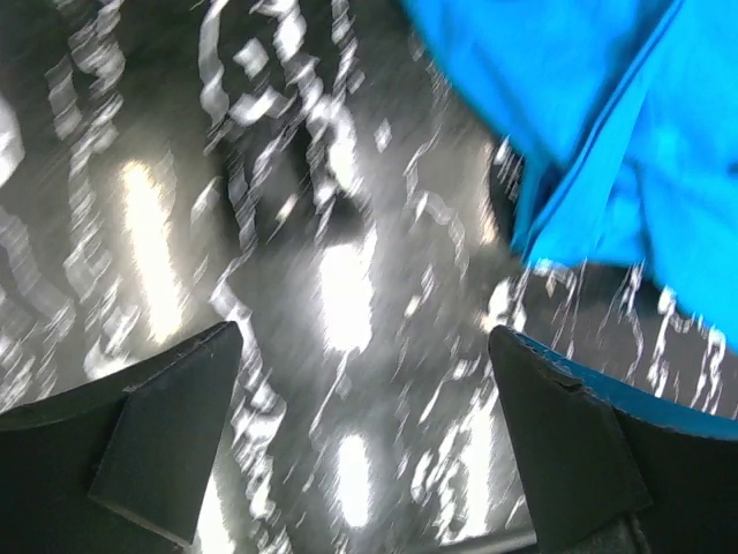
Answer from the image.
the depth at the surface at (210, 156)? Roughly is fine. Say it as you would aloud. Twenty-one centimetres
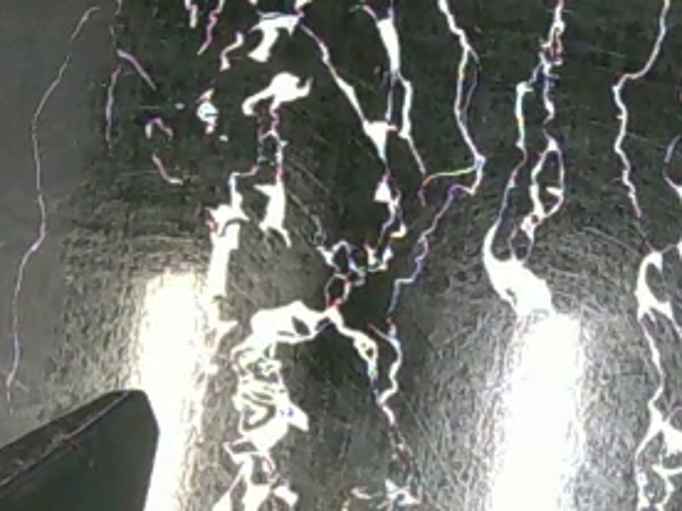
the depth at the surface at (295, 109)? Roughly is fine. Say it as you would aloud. Thirty-three centimetres
